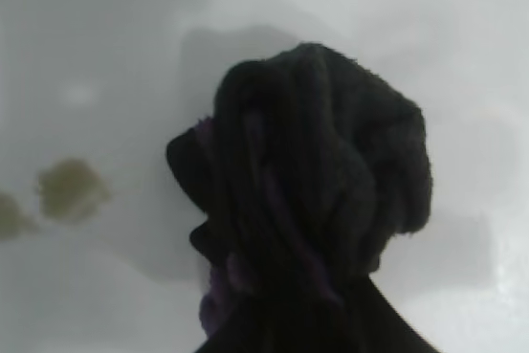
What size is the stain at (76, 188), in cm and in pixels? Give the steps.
Real span ≈ 2.0 cm
Opposite edges: (41, 208), (100, 176)
Span in the image = √((100 − 41)² + (208 − 176)²) = 67 px
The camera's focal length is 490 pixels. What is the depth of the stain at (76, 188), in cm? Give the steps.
Depth = focal length × real span ÷ span in the image = 490 × 2.0 ÷ 67 = 14.6 cm
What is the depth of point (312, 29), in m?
0.140
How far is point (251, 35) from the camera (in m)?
0.140
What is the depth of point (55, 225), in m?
0.144
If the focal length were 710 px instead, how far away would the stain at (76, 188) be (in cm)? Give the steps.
Depth = focal length × real span ÷ span in the image = 710 × 2.0 ÷ 67 = 21.2 cm
